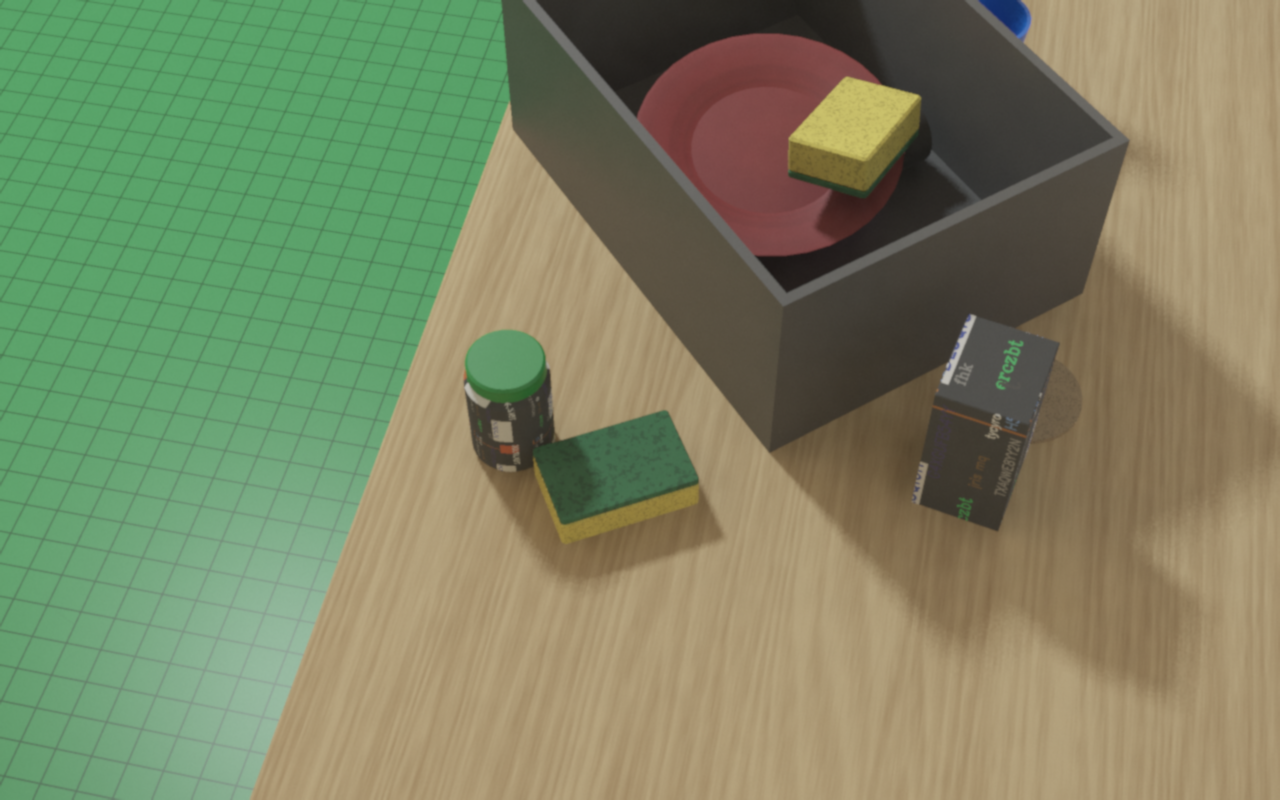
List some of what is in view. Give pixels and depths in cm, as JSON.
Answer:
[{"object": "sponge", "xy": [615, 476], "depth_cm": 124.0}, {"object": "plate", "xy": [747, 132], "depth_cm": 139.2}]

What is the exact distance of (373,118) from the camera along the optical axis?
2726 millimetres

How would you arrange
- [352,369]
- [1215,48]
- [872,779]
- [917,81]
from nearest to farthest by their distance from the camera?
[872,779] < [917,81] < [1215,48] < [352,369]

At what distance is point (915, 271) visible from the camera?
121.5 cm

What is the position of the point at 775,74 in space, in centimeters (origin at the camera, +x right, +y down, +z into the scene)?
(11.0, -26.5, 141.3)

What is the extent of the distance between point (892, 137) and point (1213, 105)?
37.0cm

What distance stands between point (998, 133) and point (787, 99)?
17.1 cm

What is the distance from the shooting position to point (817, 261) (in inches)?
55.13

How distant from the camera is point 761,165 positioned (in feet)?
4.518

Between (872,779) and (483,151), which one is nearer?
(872,779)

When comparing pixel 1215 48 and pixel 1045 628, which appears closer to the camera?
pixel 1045 628

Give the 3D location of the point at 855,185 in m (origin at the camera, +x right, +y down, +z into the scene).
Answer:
(0.162, -0.161, 1.301)

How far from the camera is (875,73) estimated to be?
1.503m

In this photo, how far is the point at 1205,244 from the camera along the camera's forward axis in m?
1.413

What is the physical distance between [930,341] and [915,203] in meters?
0.181

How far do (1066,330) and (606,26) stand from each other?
45.6 centimetres

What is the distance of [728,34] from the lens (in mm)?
1547

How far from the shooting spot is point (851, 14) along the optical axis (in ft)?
4.909
